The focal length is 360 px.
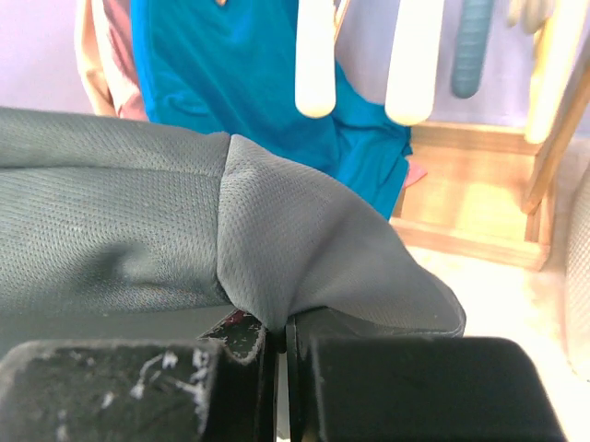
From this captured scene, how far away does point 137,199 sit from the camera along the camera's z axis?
0.111 m

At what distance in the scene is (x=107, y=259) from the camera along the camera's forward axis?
0.361 ft

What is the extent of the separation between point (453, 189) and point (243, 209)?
593 mm

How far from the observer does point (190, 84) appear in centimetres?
35.3

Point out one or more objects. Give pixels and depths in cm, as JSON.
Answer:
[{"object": "t-shirt", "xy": [276, 231], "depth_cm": 10.7}]

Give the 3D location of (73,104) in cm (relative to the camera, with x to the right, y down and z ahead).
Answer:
(-50.2, -27.1, 80.9)

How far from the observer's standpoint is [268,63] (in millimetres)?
496

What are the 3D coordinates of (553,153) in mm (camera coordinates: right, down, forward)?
(319, -87, 440)

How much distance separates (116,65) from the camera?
318mm

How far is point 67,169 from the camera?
114 mm

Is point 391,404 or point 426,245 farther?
point 426,245

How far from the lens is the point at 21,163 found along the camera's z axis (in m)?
0.113

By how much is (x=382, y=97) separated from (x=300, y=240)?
730 mm

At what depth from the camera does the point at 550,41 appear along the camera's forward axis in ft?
0.569

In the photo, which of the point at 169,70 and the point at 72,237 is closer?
the point at 72,237

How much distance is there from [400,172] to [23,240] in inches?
24.08

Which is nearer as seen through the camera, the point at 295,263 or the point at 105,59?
the point at 295,263

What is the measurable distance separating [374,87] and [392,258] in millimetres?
697
